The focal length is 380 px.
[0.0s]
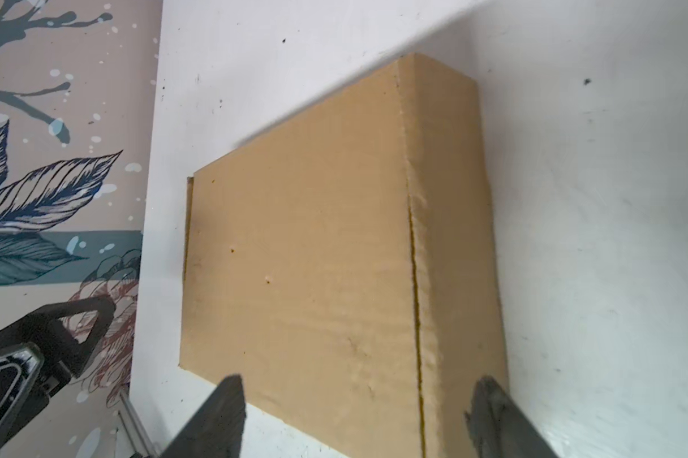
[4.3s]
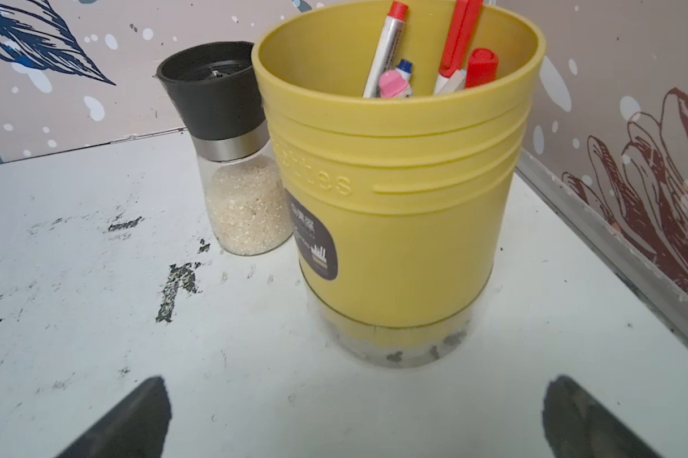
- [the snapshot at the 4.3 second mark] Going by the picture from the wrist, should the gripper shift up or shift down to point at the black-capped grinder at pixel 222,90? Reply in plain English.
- To point straight at the black-capped grinder at pixel 222,90, the robot's hand shifts in its camera picture up.
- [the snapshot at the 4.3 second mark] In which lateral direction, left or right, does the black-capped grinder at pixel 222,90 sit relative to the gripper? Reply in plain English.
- With the gripper as reference, the black-capped grinder at pixel 222,90 sits to the left.
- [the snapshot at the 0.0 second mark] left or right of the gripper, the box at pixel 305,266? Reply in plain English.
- Relative to the gripper, the box at pixel 305,266 is on the left.
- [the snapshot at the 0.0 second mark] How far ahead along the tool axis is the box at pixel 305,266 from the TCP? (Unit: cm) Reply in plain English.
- Only counting the approach direction, the box at pixel 305,266 is forward of the fingertip plane by 10.2 centimetres.
